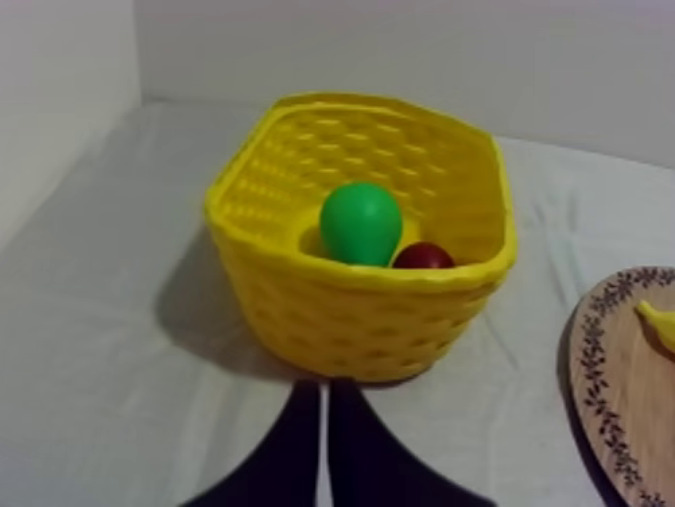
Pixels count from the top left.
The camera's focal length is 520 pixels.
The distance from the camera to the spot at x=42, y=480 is 24.9 cm.
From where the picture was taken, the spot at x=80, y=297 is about 37.2 cm away.
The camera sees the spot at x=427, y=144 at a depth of 43.1 cm.
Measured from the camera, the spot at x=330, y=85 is 63.9 cm away.
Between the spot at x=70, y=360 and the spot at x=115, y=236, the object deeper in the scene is the spot at x=115, y=236.
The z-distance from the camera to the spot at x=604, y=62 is 56.7 cm.
